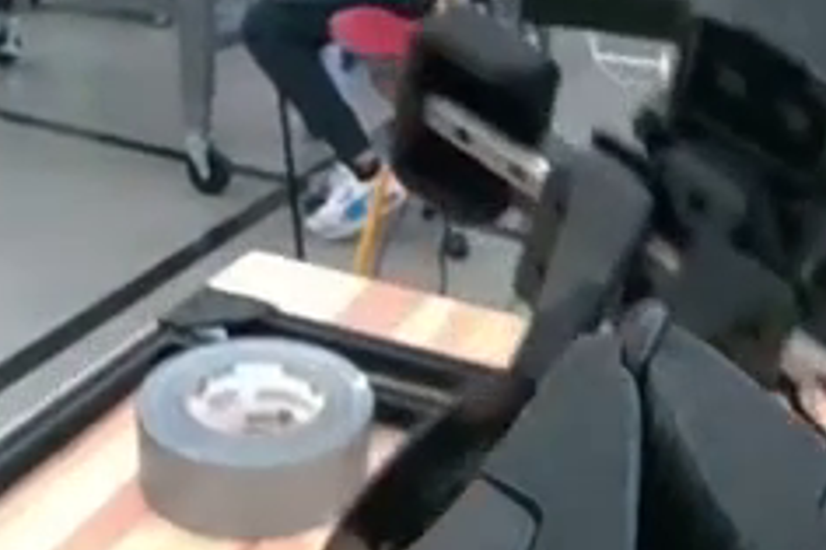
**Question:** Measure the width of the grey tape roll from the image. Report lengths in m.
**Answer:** 0.124 meters, roughly.

